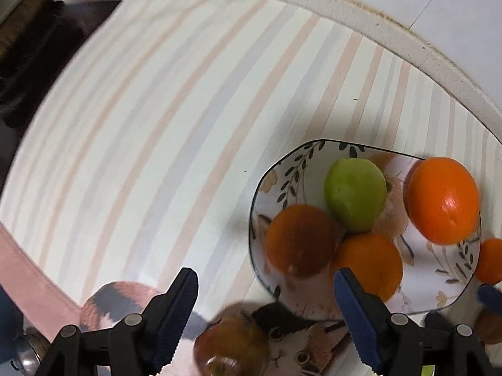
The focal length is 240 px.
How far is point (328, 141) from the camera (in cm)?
20.0
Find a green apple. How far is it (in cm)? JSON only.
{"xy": [356, 193], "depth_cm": 16.8}
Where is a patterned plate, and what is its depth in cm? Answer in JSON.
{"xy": [456, 286], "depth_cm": 20.1}
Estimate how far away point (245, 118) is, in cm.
22.8
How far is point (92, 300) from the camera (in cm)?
19.3
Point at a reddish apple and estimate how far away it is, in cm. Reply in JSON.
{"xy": [231, 353], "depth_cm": 15.0}
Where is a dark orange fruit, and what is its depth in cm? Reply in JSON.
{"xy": [300, 241], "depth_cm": 15.8}
